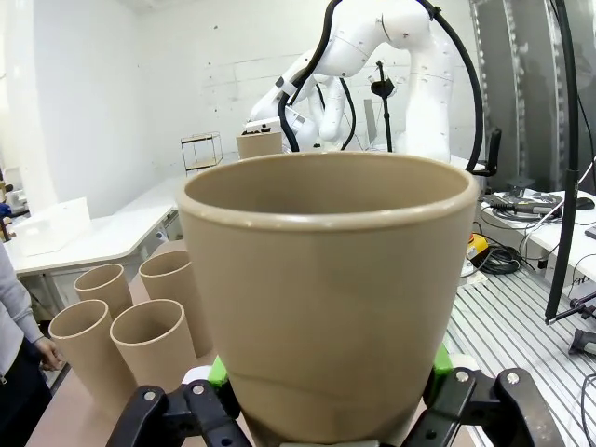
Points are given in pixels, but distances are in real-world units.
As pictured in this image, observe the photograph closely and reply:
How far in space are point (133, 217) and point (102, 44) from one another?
1809mm

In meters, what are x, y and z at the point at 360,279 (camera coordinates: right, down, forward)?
(0.011, 0.009, 0.060)

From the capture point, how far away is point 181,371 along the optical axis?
1.063ft

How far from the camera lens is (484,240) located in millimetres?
903

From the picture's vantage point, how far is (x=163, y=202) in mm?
1810

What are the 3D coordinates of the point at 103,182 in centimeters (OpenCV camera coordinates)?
(-141.3, -34.9, 215.9)

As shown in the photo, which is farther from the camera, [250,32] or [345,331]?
[250,32]

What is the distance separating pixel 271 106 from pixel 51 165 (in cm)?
154.6

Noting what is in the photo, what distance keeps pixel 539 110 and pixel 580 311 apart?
11.265ft

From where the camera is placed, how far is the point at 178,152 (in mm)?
3345

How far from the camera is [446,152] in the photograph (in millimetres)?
675

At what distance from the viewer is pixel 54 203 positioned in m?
1.583

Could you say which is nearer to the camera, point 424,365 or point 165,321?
point 424,365

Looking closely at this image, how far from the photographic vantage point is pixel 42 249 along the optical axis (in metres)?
1.164

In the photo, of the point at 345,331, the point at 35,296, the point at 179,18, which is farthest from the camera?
the point at 179,18

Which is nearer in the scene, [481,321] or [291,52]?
[481,321]

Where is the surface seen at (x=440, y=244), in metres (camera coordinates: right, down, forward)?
(0.028, 0.003, 0.062)

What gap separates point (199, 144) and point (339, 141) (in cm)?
88.7

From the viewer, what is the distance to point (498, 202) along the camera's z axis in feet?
3.467

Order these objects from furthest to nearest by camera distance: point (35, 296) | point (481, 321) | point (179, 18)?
1. point (179, 18)
2. point (35, 296)
3. point (481, 321)

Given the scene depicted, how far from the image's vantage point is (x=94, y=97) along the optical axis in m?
2.039

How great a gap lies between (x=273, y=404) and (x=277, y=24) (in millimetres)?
3703

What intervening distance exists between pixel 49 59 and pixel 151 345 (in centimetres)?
212.9
